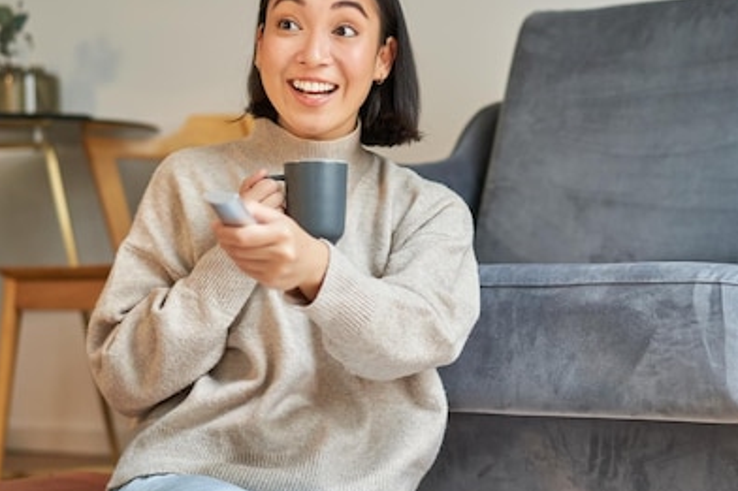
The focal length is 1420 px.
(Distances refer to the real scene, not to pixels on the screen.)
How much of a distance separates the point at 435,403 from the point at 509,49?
1515mm

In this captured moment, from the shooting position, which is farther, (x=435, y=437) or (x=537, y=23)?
(x=537, y=23)

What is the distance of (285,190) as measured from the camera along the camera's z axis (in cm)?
135

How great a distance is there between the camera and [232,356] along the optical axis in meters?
1.54

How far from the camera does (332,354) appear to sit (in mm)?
1424

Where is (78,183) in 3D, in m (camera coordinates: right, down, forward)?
(-0.71, -0.15, 3.49)

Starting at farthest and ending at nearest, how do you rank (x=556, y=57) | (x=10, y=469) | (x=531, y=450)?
(x=10, y=469) → (x=556, y=57) → (x=531, y=450)

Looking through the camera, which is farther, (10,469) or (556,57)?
(10,469)

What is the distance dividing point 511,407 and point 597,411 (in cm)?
11

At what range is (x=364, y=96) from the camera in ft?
5.35

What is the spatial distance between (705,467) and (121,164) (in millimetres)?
2033

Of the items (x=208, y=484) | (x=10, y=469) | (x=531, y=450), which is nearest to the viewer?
(x=208, y=484)

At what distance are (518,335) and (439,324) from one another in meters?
0.30

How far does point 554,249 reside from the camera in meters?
2.20

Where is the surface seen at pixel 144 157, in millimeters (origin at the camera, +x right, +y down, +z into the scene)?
(-502, -198, 3177)

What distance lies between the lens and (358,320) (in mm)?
1373

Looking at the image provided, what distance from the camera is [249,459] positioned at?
1487 mm

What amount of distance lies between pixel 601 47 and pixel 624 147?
21 centimetres

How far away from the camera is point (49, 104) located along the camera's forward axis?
3334 mm

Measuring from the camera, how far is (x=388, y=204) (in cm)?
162

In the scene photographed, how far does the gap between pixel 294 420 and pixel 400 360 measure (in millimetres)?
145

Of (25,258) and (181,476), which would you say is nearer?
(181,476)

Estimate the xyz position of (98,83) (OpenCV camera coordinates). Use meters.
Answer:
(-0.66, -0.39, 3.45)
